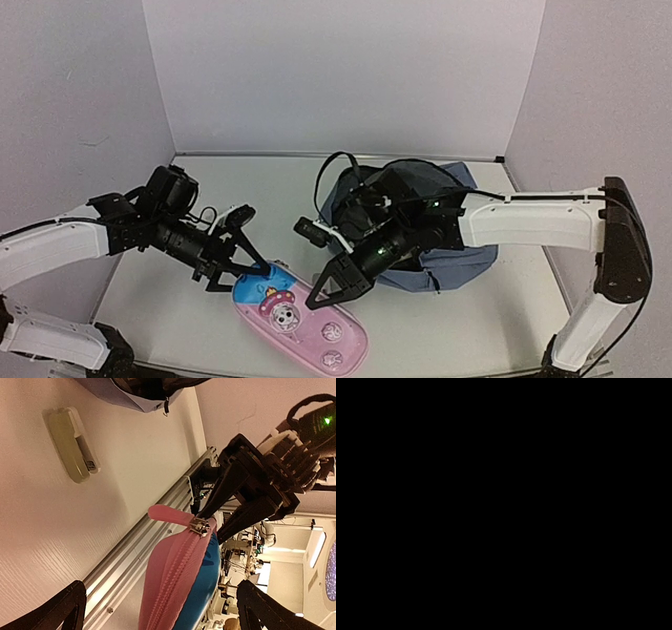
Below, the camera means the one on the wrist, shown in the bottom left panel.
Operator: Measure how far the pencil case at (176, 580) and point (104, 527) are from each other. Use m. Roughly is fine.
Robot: That's roughly 0.21 m.
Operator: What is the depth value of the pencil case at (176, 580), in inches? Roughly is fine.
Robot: The depth is 4 in.
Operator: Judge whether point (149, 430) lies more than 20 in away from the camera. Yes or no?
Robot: no
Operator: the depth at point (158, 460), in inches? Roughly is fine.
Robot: The camera is 17 in from point (158, 460).
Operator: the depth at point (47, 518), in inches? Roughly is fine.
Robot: The depth is 8 in.
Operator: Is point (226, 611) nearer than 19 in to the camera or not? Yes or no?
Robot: no
